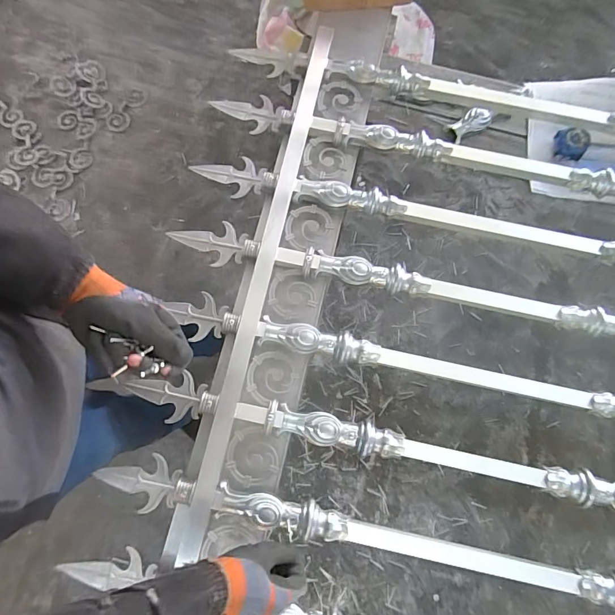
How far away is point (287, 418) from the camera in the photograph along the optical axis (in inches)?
25.12

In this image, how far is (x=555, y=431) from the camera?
4.224ft

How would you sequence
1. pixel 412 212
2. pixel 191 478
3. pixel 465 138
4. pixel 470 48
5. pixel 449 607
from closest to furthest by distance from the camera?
pixel 191 478
pixel 412 212
pixel 465 138
pixel 449 607
pixel 470 48

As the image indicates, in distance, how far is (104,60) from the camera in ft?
4.996

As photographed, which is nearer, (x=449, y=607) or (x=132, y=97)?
(x=449, y=607)

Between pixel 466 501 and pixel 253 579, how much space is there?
96.5cm

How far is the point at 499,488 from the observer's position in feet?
3.869

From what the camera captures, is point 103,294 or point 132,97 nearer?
point 103,294

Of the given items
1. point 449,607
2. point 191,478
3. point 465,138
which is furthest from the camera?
point 449,607

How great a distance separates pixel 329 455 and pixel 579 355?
2.897 ft

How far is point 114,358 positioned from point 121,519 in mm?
1043

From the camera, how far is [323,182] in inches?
28.60

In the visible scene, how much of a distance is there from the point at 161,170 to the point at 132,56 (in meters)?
0.490

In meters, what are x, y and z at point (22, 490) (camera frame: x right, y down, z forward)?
(-0.281, 0.180, 0.400)

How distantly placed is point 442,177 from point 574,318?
92.0 centimetres

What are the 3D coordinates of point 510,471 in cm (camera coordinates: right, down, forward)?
(31.5, 25.4, 62.9)

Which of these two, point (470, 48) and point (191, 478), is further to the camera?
point (470, 48)

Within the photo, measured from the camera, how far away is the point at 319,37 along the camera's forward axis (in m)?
0.803

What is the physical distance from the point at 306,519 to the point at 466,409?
2.866ft

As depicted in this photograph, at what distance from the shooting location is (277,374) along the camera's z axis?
2.180ft

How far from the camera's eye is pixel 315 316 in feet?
2.273

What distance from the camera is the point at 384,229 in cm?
140.7

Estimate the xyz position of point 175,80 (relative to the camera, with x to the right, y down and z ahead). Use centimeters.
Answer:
(-49.5, -85.1, 151.8)
